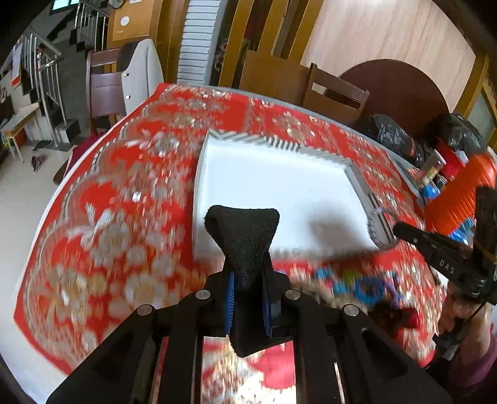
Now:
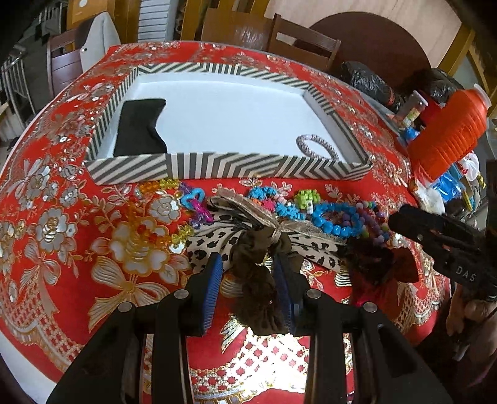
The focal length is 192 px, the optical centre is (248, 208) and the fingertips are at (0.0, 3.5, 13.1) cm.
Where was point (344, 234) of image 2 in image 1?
[373, 301]
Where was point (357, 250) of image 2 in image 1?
[379, 310]
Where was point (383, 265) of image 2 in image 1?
[395, 318]
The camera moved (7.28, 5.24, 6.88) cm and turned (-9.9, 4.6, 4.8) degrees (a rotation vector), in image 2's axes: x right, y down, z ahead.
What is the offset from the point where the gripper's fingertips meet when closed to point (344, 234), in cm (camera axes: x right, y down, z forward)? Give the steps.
Match in image 1: (373, 301)
Lens distortion: too large to triangulate
Depth ≈ 16.2 cm
Right of the camera ≈ 8.9 cm
Down from the camera ≈ 2.4 cm
Offset = (right, down, depth) - fingertips = (8.9, 2.4, 16.2) - (0.0, 3.5, 13.1) = (8.9, -1.1, 3.1) cm
Between the fingers? no
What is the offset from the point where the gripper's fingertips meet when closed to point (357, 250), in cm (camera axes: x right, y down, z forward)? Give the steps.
Match in image 1: (379, 310)
Lens distortion: too large to triangulate
Depth ≈ 17.0 cm
Right of the camera ≈ 11.1 cm
Down from the camera ≈ 4.2 cm
Offset = (right, down, depth) - fingertips = (11.1, 4.2, 17.0) - (0.0, 3.5, 13.1) = (11.1, 0.7, 3.9) cm
Between the fingers? no
